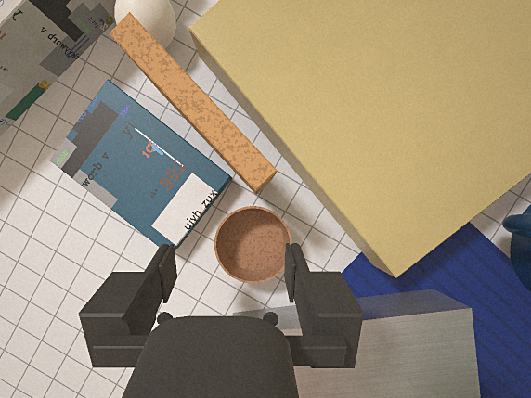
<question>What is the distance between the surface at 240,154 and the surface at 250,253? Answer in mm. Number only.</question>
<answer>100</answer>
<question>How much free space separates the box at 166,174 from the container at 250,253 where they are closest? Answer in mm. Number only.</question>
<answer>15</answer>
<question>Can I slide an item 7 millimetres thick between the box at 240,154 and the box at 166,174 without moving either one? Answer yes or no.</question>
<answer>no</answer>
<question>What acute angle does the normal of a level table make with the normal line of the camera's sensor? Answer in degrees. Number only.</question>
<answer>2</answer>
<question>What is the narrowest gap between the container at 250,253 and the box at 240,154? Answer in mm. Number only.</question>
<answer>8</answer>
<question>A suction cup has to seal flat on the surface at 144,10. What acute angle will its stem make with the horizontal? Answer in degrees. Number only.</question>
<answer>66</answer>
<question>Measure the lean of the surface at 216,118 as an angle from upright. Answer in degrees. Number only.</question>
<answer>90</answer>
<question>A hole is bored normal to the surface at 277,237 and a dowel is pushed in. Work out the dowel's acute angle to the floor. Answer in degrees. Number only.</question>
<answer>89</answer>
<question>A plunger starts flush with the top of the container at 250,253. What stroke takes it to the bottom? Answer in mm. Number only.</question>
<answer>23</answer>
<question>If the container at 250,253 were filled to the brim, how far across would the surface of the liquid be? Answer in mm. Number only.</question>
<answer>51</answer>
